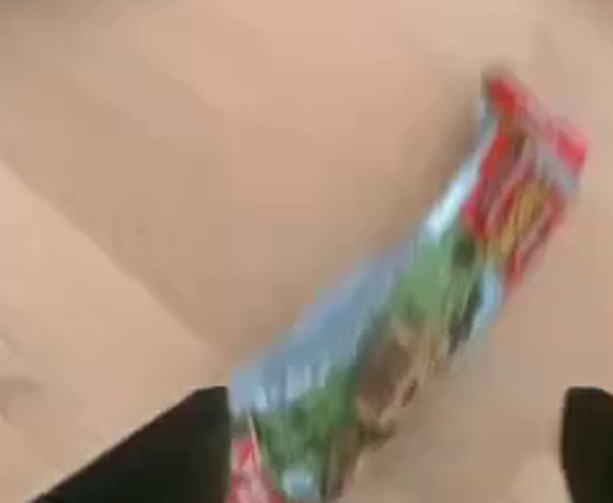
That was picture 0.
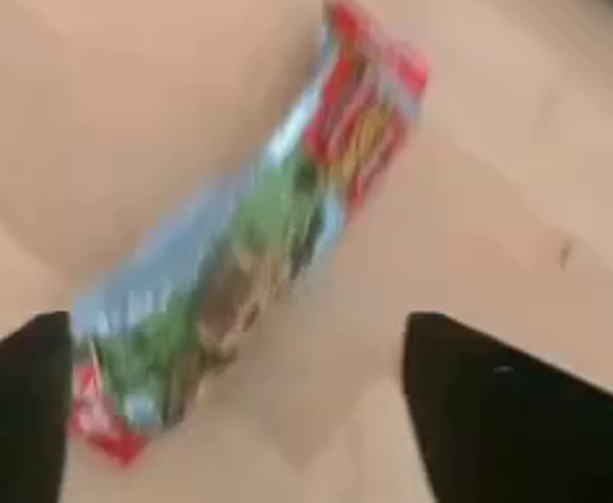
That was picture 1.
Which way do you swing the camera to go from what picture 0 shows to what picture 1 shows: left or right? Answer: right
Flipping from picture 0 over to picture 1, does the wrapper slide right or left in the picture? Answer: left
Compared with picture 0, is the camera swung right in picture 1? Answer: yes
